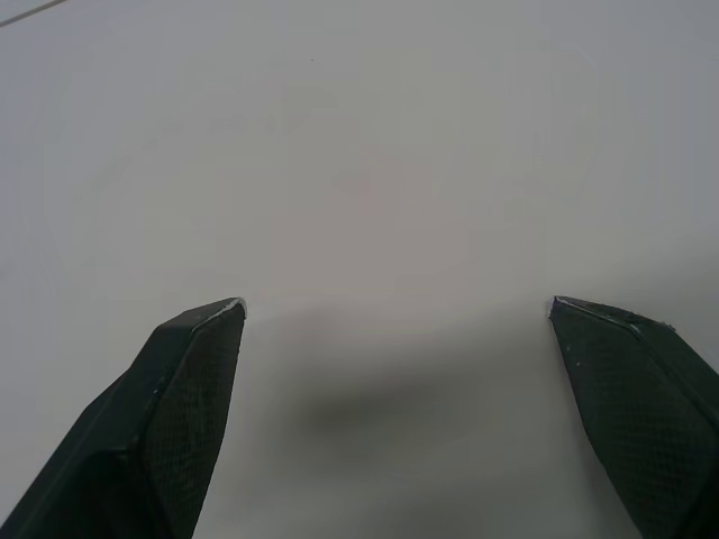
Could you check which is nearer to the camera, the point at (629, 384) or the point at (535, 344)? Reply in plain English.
Of the point at (629, 384) and the point at (535, 344), the camera is closer to the point at (629, 384).
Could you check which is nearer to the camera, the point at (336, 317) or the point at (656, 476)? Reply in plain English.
Of the point at (336, 317) and the point at (656, 476), the camera is closer to the point at (656, 476).
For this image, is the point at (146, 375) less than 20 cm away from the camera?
Yes
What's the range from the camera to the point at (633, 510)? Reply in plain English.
From the lens, the point at (633, 510) is about 7.0 cm away.
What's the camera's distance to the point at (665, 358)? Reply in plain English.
Seen from the camera, the point at (665, 358) lies at a depth of 6.5 cm.
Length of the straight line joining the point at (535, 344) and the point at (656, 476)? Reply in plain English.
From the point at (535, 344) to the point at (656, 476) it is 3.7 cm.
